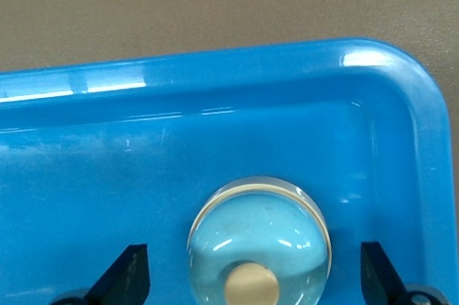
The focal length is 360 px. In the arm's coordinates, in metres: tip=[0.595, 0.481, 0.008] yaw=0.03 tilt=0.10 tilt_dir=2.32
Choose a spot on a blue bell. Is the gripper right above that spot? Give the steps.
Blue bell: at (258, 256)
Spot straight below the gripper: (254, 249)
Gap right in the picture ≈ 0.006 m
Gap up in the picture ≈ 0.010 m
Picture right, in the arm's axes = (cos(yaw), sin(yaw)) = (cos(0.03), sin(0.03)) = (1.000, 0.030)
Picture up, in the arm's axes = (-sin(yaw), cos(yaw)) = (-0.030, 1.000)
Move = gap right · picture right + gap up · picture up = 0.006 · (1.000, 0.030) + 0.010 · (-0.030, 1.000) = (0.006, 0.010) m
Goal = tip + move = (0.595, 0.481) + (0.006, 0.010) = (0.601, 0.491) m
Distance to move = √(0.006² + 0.010²) = 0.012 m
Lined up (within 0.02 m)? 0.012 < 0.02, so yes
